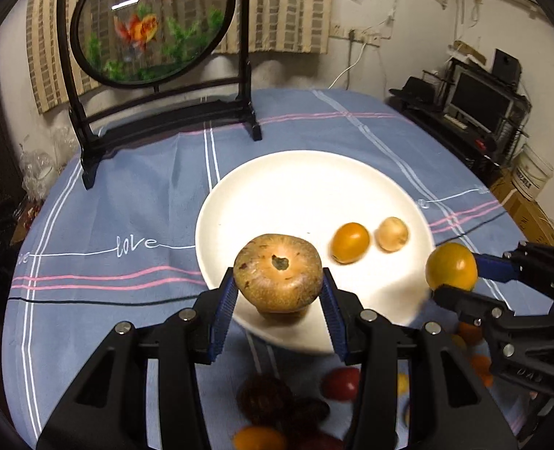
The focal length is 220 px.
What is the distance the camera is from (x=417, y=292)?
0.583 feet

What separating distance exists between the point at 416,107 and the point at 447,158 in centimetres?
78.3

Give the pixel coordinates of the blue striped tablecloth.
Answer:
(106, 276)

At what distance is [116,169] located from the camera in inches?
12.50

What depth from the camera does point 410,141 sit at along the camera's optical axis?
1.303 ft

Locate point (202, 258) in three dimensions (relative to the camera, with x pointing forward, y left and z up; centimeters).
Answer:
(18.7, 6.5, -3.0)

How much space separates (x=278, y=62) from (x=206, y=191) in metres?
0.93

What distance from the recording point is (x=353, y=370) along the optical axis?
0.14 m

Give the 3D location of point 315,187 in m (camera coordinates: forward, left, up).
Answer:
(0.287, -0.051, 0.048)

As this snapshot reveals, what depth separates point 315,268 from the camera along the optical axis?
108 mm

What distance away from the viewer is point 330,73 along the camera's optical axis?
0.95 meters

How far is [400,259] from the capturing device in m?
0.22

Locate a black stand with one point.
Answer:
[157, 39]

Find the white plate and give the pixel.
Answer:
[299, 188]

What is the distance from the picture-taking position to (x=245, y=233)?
240 mm

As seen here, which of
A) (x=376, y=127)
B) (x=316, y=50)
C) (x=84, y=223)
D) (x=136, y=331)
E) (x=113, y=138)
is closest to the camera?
(x=136, y=331)

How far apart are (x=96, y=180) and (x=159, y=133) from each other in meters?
0.17

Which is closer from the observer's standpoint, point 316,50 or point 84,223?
point 84,223

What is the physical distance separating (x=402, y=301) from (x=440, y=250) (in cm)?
8.1

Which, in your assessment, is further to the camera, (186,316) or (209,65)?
(209,65)
